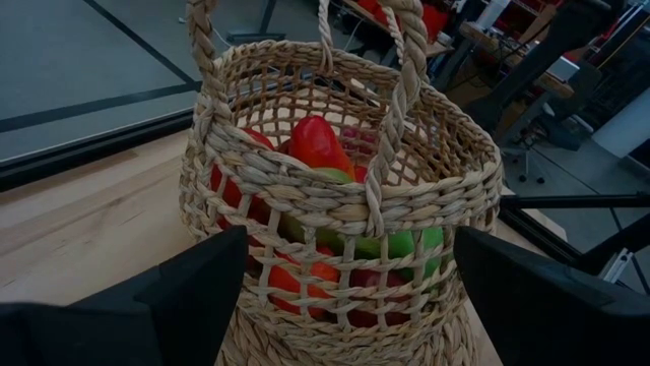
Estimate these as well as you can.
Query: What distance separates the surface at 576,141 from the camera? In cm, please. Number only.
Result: 359.0
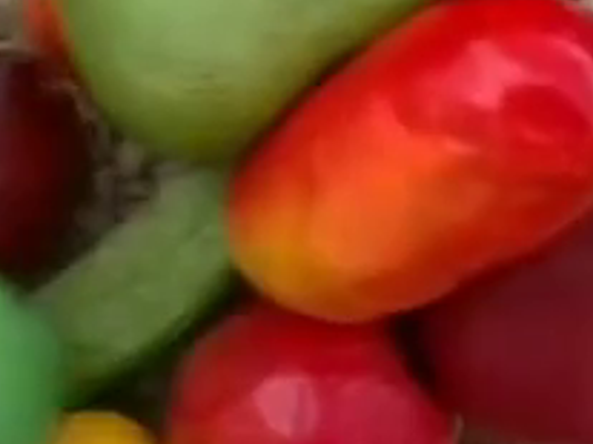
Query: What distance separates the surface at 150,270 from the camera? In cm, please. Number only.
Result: 27.0
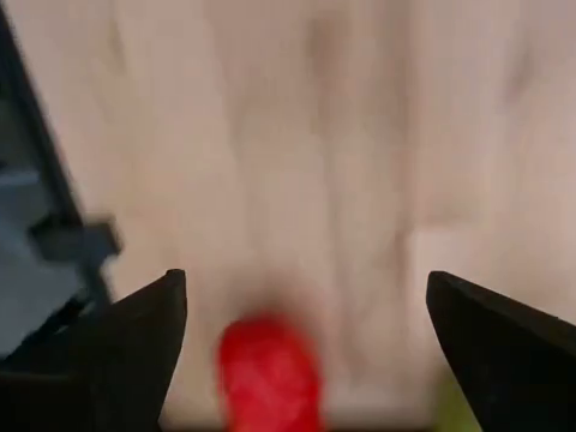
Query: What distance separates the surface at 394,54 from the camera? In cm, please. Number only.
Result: 19.1
